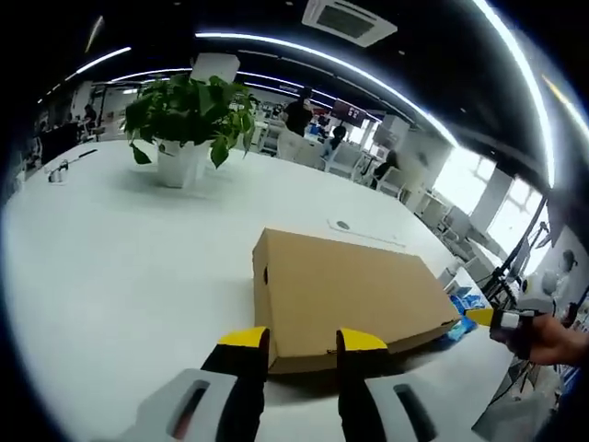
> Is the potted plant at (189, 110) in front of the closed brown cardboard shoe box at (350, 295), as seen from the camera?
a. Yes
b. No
b
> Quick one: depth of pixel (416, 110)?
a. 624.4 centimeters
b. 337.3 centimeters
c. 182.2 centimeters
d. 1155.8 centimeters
b
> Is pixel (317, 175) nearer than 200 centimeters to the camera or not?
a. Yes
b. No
a
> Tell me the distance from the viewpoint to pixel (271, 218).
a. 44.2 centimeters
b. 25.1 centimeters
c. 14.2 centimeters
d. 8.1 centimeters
a
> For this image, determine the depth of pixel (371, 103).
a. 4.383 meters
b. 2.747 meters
a
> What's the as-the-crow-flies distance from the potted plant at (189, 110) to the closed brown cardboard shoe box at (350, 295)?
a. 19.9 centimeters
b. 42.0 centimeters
b
